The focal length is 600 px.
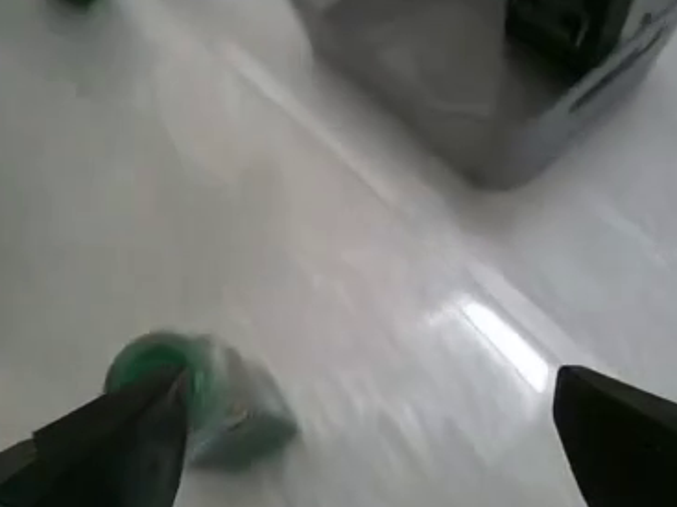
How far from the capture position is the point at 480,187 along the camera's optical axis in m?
0.332

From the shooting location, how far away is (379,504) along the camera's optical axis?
0.923 feet

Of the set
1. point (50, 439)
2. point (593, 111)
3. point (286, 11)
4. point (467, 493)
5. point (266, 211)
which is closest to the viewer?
point (50, 439)

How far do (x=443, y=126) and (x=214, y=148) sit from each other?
0.151m

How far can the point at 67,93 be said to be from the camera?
42.1cm

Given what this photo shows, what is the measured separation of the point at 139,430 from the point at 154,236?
0.296m

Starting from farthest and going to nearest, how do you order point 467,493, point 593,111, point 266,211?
point 266,211
point 593,111
point 467,493

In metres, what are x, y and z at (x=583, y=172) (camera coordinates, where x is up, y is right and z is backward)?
(0.043, 0.130, -0.323)

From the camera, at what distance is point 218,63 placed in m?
0.402

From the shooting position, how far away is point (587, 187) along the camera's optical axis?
320 mm

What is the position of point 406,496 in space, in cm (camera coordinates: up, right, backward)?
(-11.7, 3.2, -28.0)

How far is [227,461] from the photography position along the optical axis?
0.277 meters

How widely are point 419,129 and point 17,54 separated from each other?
318mm

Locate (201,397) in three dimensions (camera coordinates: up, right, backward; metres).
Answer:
(-0.051, -0.048, -0.207)

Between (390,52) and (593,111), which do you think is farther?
(390,52)

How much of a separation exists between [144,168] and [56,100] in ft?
0.329

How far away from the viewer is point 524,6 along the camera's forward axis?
32.8 cm

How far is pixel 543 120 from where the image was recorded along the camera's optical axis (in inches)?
10.46

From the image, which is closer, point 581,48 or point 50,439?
point 50,439

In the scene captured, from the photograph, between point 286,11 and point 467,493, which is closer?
point 467,493

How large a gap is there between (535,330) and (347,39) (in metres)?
0.182

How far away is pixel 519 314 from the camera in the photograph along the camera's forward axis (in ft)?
0.991

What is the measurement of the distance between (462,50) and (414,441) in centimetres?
23.1
